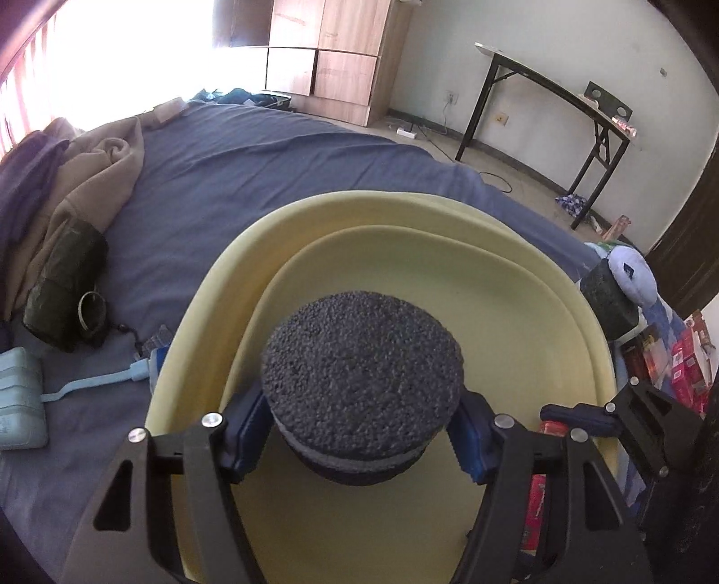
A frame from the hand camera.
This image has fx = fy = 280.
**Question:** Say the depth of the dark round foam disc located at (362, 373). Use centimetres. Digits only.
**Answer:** 7.4

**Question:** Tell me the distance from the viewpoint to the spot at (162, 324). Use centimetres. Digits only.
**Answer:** 16.0

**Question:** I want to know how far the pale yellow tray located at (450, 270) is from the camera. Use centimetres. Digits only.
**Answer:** 17.8

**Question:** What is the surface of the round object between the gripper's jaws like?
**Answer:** Rough, grainy and pitted

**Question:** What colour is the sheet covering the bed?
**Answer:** The bed sheet is a greyish blue.

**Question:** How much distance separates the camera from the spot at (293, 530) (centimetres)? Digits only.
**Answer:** 9.5

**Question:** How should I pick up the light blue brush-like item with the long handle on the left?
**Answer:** Grip it by its thin handle and lift it gently clear of the bed.

